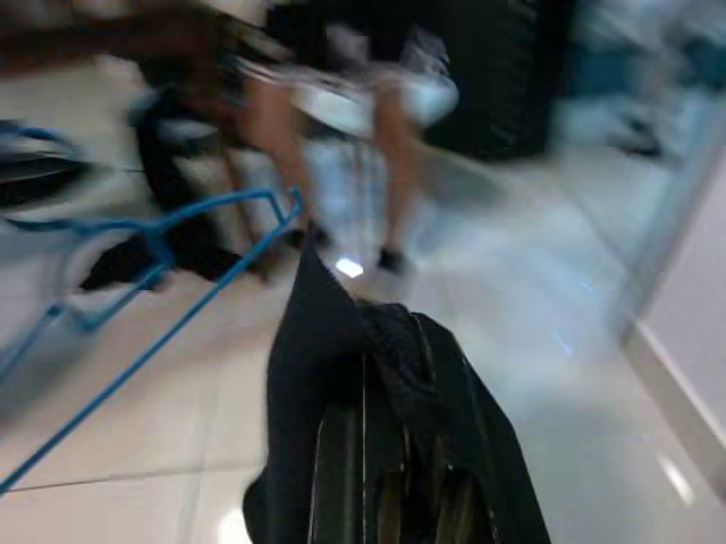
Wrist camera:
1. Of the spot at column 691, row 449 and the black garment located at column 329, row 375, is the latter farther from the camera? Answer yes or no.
No.
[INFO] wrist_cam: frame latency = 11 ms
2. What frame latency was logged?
The logged frame latency was 11 ms.
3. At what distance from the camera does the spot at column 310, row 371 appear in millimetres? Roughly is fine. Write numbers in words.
Eighty-one millimetres.
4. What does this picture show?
A gripper holds black fabric above a shiny tiled floor, with blue hangers to the left and a person's bare legs blurred in the background.
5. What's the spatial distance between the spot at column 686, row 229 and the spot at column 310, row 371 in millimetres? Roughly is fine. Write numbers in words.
Nine hundred sixteen millimetres.
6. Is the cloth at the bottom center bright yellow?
No, the cloth at the bottom center is black.
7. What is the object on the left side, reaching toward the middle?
A blue clothes hanger.
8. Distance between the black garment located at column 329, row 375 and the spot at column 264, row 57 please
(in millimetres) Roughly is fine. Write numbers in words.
Nine hundred seventy-nine millimetres.
